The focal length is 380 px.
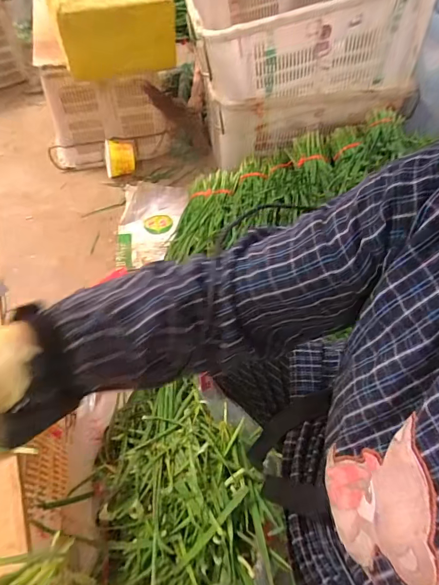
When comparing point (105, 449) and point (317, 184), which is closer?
point (105, 449)

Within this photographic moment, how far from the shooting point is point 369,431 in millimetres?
276

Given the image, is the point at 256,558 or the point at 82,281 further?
the point at 82,281

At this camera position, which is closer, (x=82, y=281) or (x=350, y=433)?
(x=350, y=433)

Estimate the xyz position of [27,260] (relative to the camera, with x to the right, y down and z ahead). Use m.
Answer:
(-0.593, -0.099, 1.159)

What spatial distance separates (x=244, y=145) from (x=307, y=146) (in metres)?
0.221

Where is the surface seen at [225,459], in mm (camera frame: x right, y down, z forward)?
(10, 277, 626)

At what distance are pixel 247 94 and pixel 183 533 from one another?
1.110m

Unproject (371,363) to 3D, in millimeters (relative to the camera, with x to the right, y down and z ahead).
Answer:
(111, 52, 275)

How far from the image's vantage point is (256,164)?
1273mm

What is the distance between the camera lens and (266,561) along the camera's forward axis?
22.69 inches

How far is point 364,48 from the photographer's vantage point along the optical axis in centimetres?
108.3

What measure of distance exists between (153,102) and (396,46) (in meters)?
0.839

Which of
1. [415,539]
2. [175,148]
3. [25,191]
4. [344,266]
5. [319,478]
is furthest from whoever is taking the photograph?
[175,148]

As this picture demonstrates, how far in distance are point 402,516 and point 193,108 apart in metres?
1.649

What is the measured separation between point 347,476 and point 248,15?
157.5 cm

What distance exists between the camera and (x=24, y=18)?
196.6 cm

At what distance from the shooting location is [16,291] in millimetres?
1143

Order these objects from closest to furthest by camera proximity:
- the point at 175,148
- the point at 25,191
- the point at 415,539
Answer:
the point at 415,539 → the point at 25,191 → the point at 175,148

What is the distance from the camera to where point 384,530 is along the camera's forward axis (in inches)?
8.74

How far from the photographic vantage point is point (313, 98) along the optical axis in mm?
1187

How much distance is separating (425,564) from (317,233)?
0.216 m

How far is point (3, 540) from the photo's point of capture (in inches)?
17.94
